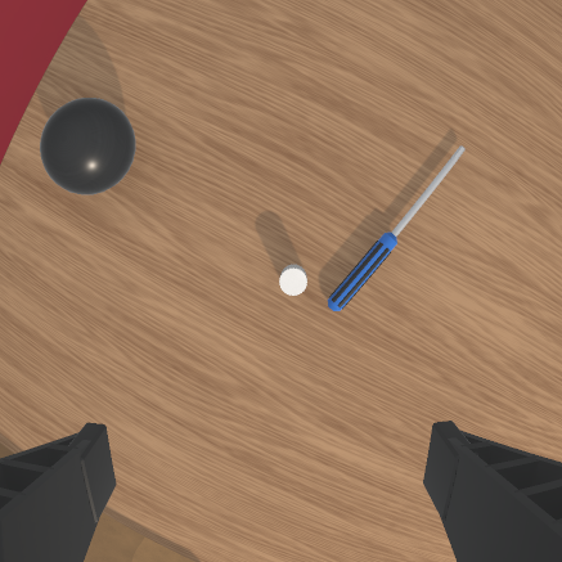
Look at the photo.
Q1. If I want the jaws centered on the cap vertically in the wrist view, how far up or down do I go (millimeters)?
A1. 6 mm up

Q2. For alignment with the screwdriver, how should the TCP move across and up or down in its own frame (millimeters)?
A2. 77 mm right, 26 mm up

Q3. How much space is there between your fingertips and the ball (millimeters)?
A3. Roughly 220 mm

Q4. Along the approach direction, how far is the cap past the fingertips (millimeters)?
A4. Roughly 196 mm

